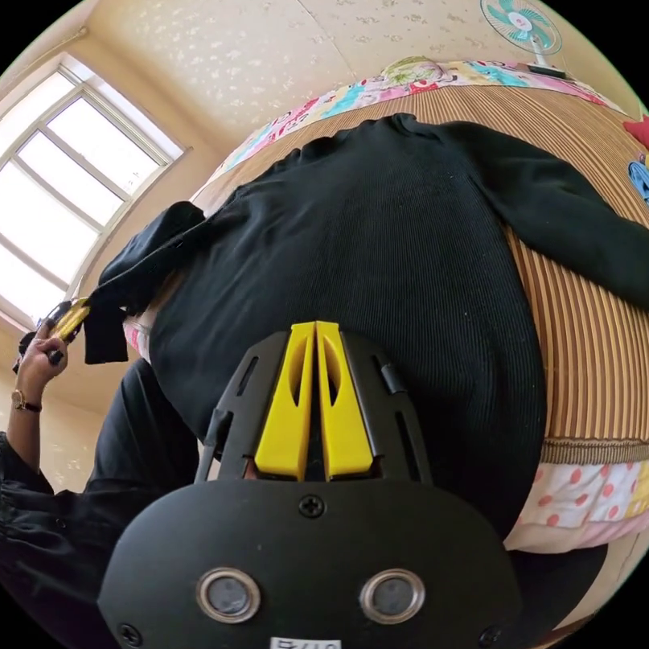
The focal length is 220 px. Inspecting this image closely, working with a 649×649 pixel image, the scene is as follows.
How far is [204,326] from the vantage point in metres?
0.256

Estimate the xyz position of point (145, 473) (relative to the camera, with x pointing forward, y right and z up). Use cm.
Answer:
(26.9, -32.1, -26.8)

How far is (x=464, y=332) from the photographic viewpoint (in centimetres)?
12.5

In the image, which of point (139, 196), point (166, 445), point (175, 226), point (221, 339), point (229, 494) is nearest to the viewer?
point (229, 494)

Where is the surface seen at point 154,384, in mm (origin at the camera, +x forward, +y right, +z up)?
(379, -359, -125)

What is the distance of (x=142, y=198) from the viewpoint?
1.167 meters

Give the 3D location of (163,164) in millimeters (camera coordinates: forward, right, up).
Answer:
(1336, -1355, 1398)

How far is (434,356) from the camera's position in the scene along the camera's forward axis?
0.129 metres

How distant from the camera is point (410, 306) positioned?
0.153 metres

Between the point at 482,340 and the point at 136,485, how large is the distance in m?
0.525

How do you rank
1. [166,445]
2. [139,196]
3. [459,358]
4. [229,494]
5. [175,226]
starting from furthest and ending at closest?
[139,196] > [175,226] > [166,445] > [459,358] > [229,494]

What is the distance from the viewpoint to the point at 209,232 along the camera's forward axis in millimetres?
404

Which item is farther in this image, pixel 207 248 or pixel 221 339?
pixel 207 248

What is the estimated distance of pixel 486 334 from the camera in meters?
0.115

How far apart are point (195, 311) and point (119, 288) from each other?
1.313 ft

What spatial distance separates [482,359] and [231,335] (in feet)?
0.728

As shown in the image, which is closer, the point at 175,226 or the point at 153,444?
the point at 153,444

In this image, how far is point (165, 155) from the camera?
1288 mm

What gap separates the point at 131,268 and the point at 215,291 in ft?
1.252

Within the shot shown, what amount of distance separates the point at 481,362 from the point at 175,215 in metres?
0.795

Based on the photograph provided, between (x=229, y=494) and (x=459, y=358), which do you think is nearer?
(x=229, y=494)

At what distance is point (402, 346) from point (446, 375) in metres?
0.035

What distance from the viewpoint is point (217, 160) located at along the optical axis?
1528 mm
